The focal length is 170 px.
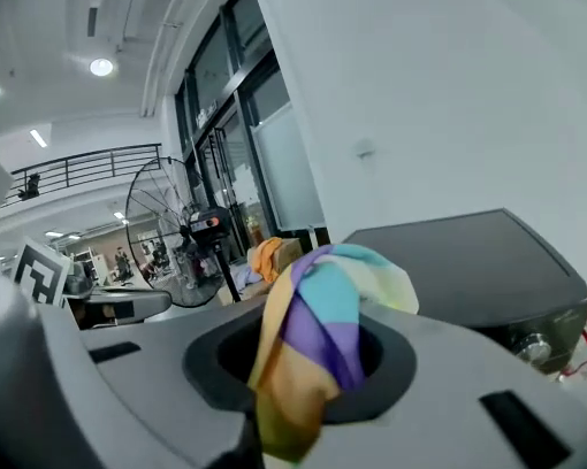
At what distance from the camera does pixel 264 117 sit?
170.8 centimetres

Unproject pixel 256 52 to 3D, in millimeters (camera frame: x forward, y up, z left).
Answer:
(1242, 1932, 437)

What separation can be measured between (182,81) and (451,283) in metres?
5.548

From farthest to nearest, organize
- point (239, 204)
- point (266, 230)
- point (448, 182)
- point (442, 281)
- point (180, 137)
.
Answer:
point (180, 137) > point (239, 204) > point (266, 230) > point (448, 182) > point (442, 281)

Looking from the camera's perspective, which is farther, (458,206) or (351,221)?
(351,221)

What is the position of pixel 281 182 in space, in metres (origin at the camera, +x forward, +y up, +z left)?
(1.804, 0.562, 0.133)

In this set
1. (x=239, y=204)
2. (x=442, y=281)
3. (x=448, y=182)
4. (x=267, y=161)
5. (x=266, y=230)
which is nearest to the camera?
(x=442, y=281)

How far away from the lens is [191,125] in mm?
2853

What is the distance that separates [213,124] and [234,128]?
0.617 m

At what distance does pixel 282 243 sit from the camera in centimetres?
161.2

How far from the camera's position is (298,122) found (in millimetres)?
1004

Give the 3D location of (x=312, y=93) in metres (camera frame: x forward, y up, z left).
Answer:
(0.872, 0.881, -0.114)

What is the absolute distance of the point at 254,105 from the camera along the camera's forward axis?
5.704 feet

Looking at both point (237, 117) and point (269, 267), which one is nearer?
point (269, 267)

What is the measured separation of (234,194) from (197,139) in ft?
4.927

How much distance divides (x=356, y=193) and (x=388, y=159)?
0.884 ft

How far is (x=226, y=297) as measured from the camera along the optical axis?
1.377 m

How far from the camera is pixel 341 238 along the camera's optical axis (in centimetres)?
112.6

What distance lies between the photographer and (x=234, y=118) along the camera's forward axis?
6.472 ft

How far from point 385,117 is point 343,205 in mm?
554

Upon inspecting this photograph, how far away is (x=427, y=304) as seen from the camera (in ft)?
0.754

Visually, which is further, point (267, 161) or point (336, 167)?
point (267, 161)

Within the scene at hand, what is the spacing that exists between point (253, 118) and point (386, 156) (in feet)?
5.734
